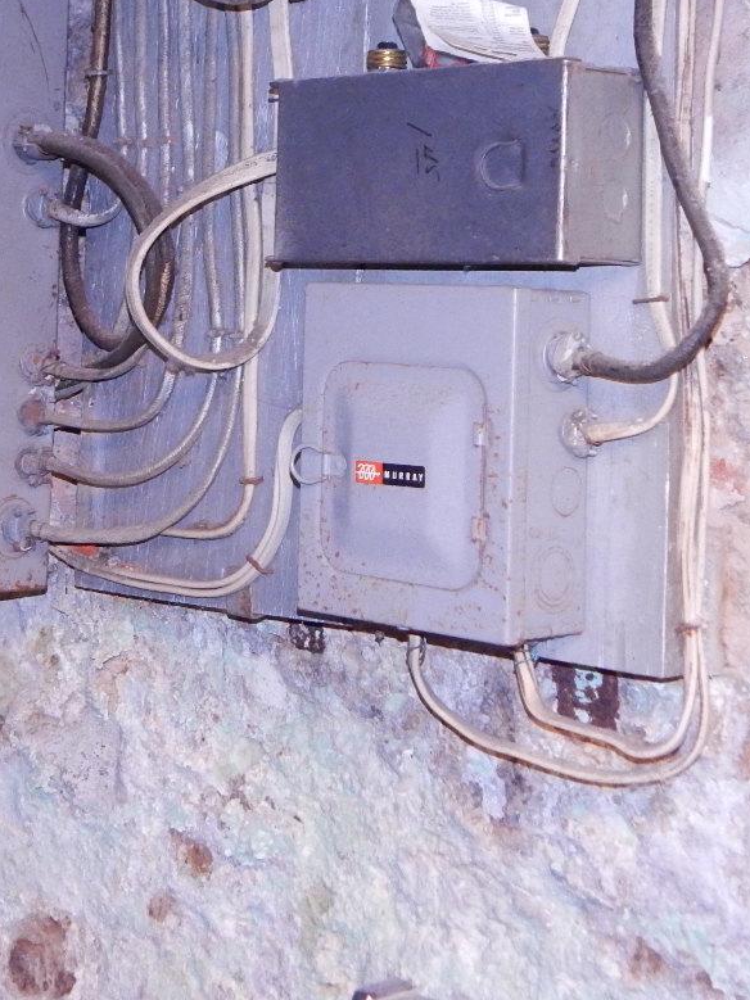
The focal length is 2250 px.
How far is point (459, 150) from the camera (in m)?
1.484
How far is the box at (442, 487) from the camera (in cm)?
150.0
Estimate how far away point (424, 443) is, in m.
1.462
